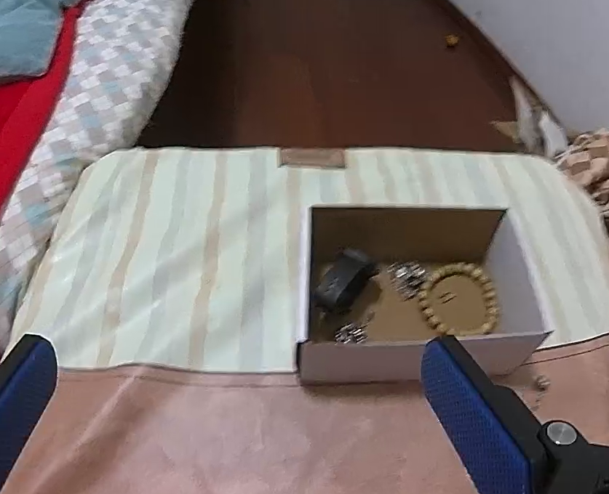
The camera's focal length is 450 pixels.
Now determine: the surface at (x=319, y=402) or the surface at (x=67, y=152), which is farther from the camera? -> The surface at (x=67, y=152).
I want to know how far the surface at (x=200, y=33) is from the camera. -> 1.713 m.
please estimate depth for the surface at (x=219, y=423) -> 0.312 m.
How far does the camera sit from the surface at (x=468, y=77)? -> 1.498 m.
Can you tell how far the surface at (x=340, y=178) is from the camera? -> 0.476 m.
